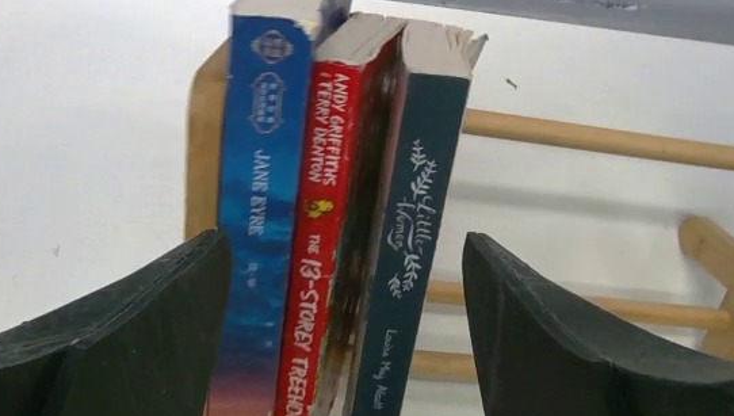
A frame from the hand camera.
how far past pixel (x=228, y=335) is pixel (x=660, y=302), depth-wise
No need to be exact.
20 centimeters.
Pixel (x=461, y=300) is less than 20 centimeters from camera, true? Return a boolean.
False
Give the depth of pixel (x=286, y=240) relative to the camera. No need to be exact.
20 centimeters.
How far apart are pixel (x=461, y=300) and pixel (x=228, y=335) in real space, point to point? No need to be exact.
21 centimeters.
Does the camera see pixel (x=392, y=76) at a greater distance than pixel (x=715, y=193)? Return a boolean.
False
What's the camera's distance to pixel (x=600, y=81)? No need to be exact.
51 centimeters.
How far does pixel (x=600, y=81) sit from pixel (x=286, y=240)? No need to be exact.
41 centimeters.
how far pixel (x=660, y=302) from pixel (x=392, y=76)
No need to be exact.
29 centimeters.
